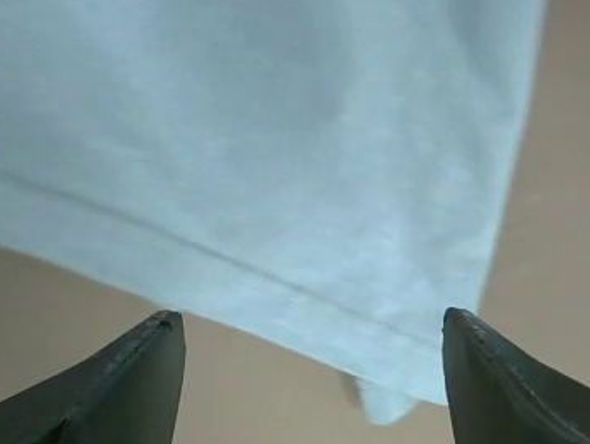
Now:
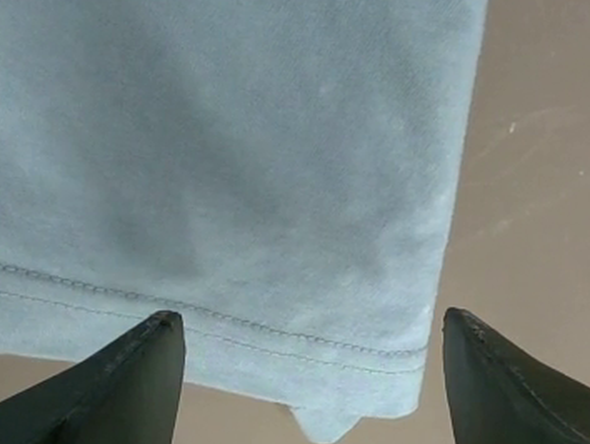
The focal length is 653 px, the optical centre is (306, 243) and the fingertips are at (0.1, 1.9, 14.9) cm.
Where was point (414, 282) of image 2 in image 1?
[466, 290]
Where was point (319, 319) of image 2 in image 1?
[397, 313]
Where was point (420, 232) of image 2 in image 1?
[472, 255]
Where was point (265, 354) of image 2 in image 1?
[354, 335]
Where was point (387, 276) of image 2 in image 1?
[446, 282]
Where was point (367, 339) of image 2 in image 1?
[430, 333]
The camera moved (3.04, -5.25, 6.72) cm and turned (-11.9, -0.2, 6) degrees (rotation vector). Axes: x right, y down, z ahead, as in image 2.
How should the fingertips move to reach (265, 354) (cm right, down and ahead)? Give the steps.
In image 1: (354, 335)
Lens distortion: small
With the camera's turn undone = (354, 335) rotated by (11.9, 0.2, -6) degrees = (358, 193)
Parallax in y = 193 - 354 = -161 px
Pixels from centre = 193 - 243 = -50 px
Depth = (focal length · move down - pixels from centre · move ahead) / parallax = (653 · (-5.25) - (-50) · 6.72) / (-161) = (-3428.25 - (-336)) / (-161) = -3092.25 / (-161) = 19.2 cm
Right of the camera = (x - centre x) · depth / focal length = (265 - 306) · 19.2 / 653 = -1.2 cm
Down from the camera = (y - centre y) · depth / focal length = (354 - 243) · 19.2 / 653 = 3.3 cm
From the fingertips = (right, down, depth) - fingertips = (-1.2, 3.3, 19.2) - (0.1, 1.9, 14.9) = (-1.3, 1.4, 4.3) cm
Between the fingers? no
